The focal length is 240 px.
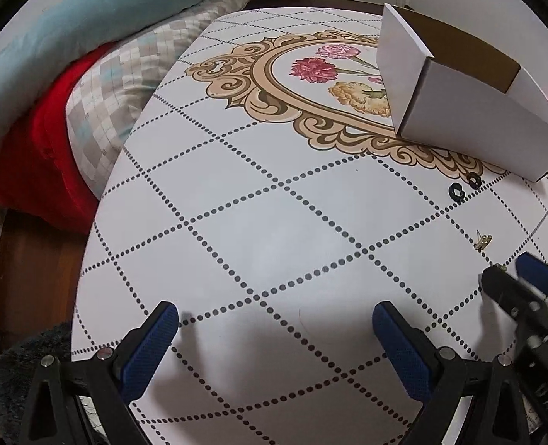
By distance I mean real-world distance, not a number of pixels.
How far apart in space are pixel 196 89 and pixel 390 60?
0.176 metres

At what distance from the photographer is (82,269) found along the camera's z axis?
0.137 metres

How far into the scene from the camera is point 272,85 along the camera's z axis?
182 millimetres

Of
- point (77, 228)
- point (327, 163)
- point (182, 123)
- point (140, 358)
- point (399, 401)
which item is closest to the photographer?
point (140, 358)

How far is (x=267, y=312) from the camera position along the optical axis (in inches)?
4.62

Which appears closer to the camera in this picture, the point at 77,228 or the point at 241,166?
the point at 241,166

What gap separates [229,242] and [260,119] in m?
0.096

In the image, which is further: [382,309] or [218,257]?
[218,257]

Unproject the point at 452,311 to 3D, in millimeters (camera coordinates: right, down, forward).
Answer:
(106, 51, 103)

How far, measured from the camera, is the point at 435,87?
99 mm

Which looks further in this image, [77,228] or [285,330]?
[77,228]

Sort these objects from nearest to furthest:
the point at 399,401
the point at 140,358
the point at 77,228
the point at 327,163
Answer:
the point at 140,358
the point at 399,401
the point at 327,163
the point at 77,228

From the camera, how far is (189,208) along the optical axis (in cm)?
14.4

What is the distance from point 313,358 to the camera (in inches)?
4.17

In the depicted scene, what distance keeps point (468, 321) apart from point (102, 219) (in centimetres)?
26.6

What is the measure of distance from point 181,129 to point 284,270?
14.0cm

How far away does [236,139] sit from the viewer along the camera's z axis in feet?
0.530

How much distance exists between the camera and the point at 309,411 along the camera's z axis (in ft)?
0.310

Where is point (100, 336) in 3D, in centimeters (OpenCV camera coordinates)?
(-12.1, 7.7, 11.8)

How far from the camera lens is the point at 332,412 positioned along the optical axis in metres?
0.093

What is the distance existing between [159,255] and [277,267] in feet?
0.243

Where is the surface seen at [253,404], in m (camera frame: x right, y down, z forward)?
(-0.011, 0.097, 0.099)

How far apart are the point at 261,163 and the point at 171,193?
6.5 cm
